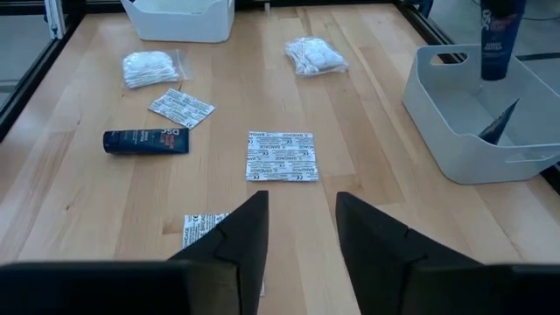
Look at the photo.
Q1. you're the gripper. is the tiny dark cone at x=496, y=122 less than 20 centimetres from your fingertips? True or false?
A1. False.

